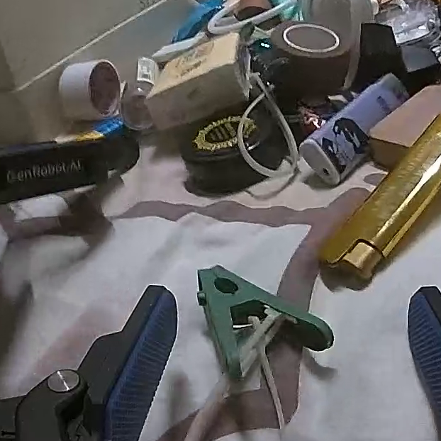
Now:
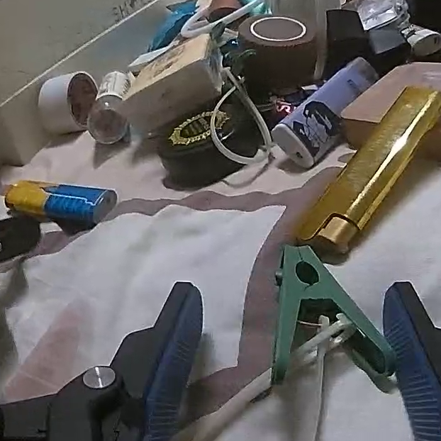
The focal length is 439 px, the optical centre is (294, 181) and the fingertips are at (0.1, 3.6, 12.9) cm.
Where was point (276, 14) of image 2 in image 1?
[309, 21]
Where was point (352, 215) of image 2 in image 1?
[378, 242]
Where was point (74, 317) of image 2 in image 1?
[91, 321]
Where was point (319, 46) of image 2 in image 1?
[351, 59]
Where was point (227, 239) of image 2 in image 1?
[252, 254]
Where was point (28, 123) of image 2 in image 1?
[47, 109]
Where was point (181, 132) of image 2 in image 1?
[207, 137]
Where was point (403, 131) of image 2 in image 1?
[434, 160]
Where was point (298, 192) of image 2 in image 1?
[324, 211]
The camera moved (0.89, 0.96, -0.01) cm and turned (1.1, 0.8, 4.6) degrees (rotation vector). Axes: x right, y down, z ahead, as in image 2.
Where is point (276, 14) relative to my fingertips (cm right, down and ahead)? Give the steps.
Match in image 1: (309, 21)
Lens distortion: too large to triangulate
Depth by eye ≈ 27.6 cm
Right of the camera ≈ -1.2 cm
Down from the camera ≈ -11.1 cm
From the fingertips = (right, down, depth) - fingertips = (-1.2, -11.1, 27.6) - (0.1, 3.6, 12.9) = (-1.3, -14.7, 14.7) cm
Between the fingers? no
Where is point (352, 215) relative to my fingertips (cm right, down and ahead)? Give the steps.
Match in image 1: (378, 242)
Lens distortion: small
Corrected for the turn = (378, 242) rotated by (-1.1, -0.8, -4.6) degrees = (377, 244)
Shift in y = 244 - 215 = 29 px
Pixels from centre = 244 - 181 = 63 px
Depth = (focal length × move down - pixels from centre × move ahead) / shift = (439 × 0.96 - 63 × (-0.01)) / 29 = (421.44 - (-0.63)) / 29 = 422.07 / 29 = 14.6 cm
Right of the camera = (x - centre x) × depth / focal length = (352 - 294) × 14.6 / 439 = 1.9 cm
Down from the camera = (y - centre y) × depth / focal length = (215 - 181) × 14.6 / 439 = 1.1 cm
From the fingertips = (right, down, depth) - fingertips = (1.9, 1.1, 14.6) - (0.1, 3.6, 12.9) = (1.8, -2.5, 1.7) cm
Between the fingers? no
